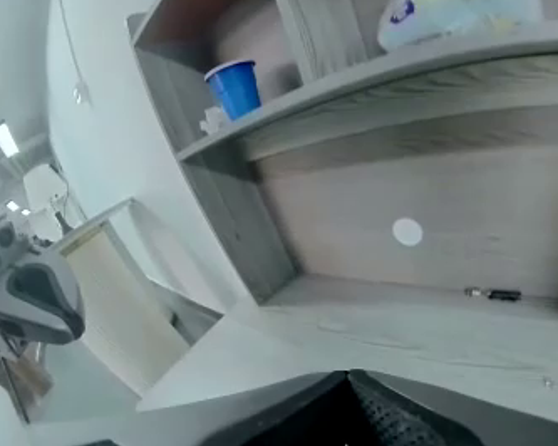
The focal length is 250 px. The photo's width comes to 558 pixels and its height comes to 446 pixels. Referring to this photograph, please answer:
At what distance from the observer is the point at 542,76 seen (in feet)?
0.480

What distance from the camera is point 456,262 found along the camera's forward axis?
1.059ft

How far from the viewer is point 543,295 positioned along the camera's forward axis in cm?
23.0

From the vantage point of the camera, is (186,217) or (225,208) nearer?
(225,208)

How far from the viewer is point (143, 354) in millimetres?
886

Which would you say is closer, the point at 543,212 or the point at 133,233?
the point at 543,212

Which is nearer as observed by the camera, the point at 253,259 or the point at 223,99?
the point at 223,99

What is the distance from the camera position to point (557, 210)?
188mm

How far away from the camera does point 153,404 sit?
1.355 feet

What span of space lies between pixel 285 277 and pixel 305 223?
0.161 m

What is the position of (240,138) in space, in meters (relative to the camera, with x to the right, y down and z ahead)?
(-0.079, -0.165, 0.506)

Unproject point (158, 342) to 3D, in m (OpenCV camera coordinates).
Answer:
(-0.498, 0.452, 0.941)

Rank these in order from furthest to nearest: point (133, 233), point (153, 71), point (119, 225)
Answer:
1. point (119, 225)
2. point (133, 233)
3. point (153, 71)

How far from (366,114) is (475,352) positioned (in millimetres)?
353

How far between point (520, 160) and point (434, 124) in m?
0.114

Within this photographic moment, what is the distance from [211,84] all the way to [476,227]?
1.396 feet

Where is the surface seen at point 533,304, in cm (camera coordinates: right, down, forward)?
(36.8, 11.5, 23.6)

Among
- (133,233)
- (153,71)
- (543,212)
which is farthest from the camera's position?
(133,233)

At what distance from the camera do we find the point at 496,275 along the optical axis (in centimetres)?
28.0

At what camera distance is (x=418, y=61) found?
0.491ft

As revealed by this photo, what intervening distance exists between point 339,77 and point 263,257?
17.09 inches

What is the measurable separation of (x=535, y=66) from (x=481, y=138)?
10.2 centimetres

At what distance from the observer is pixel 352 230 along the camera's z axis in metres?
0.444
